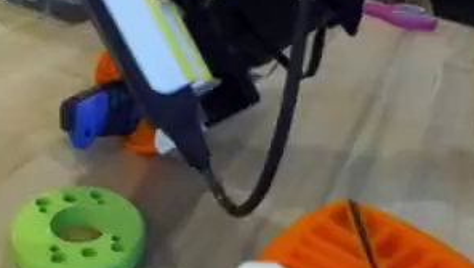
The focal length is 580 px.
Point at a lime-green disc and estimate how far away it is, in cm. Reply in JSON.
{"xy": [79, 227], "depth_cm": 41.5}
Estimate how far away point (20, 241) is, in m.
0.374
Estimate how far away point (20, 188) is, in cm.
44.7
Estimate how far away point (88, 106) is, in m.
0.465
